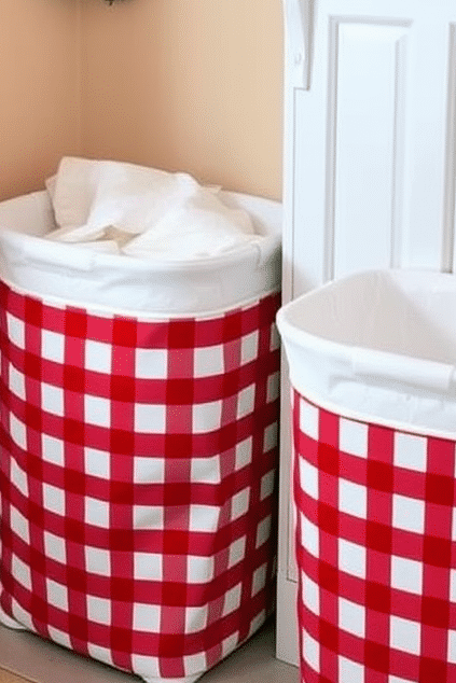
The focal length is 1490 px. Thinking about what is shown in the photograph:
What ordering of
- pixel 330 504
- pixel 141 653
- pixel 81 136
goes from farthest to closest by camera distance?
pixel 81 136
pixel 141 653
pixel 330 504

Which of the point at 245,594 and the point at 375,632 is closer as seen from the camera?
the point at 375,632

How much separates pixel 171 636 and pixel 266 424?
42 cm

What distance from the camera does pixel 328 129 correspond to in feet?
8.64

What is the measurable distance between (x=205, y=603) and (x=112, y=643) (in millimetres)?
195

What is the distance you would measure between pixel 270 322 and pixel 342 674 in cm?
68

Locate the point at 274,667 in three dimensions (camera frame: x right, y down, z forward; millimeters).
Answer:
(87, 618, 2942)

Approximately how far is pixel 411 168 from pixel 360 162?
102mm

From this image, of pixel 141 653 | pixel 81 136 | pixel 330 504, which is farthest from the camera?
pixel 81 136

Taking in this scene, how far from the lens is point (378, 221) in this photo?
2622 mm

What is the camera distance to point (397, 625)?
233 centimetres

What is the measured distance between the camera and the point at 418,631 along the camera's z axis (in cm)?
232

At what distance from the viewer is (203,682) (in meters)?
2.88

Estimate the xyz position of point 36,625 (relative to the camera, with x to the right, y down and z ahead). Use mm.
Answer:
(-375, 550, 2971)

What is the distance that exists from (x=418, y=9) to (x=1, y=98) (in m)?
1.01

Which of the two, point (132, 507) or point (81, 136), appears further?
point (81, 136)

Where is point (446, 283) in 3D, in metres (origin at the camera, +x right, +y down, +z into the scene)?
(0.37, -0.10, 2.54)

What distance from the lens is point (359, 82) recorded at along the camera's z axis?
8.47 ft

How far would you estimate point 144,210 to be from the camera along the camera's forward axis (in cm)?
293

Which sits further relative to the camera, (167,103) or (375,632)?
(167,103)

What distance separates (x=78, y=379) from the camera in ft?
8.96

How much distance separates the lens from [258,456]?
112 inches

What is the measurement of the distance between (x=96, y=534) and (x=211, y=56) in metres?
1.01
